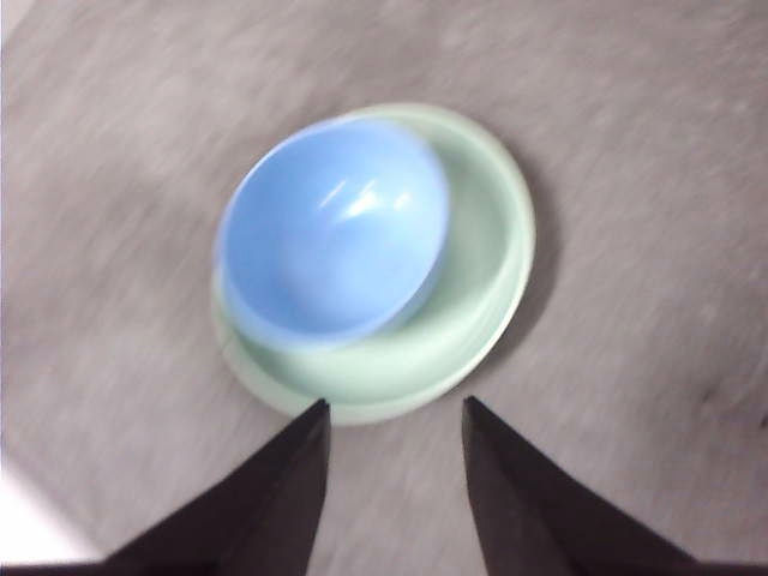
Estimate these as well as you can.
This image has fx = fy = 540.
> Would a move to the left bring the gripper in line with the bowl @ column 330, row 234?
Yes
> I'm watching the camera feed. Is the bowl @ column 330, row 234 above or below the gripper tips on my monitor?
Above
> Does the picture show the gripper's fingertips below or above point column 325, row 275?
Below
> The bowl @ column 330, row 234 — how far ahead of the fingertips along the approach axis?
22.5 centimetres
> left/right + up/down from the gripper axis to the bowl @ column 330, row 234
Left: 4.0 centimetres, down: 2.1 centimetres
